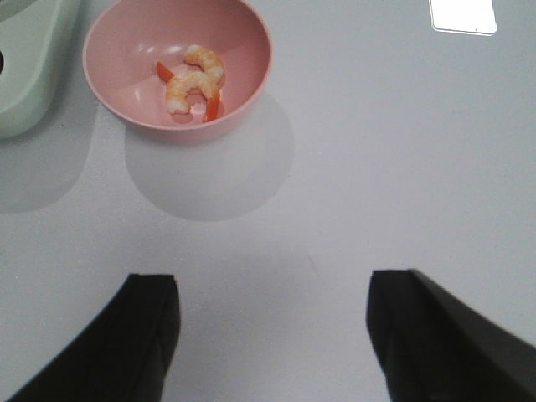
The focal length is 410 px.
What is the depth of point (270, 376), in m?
0.27
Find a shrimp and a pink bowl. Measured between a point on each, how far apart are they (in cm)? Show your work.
Shrimp: at (199, 56), depth: about 34.6 cm
Pink bowl: at (136, 33), depth: about 33.0 cm
Difference in the image plane: about 4.9 cm
Depth difference = 34.6 - 33.0 = 1.6 cm
Straight-line distance = sqrt(difference in the image plane^2 + depth difference^2) = sqrt(4.9^2 + 1.6^2) = 5.2 cm
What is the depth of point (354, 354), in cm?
28.1
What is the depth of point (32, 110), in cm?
29.0
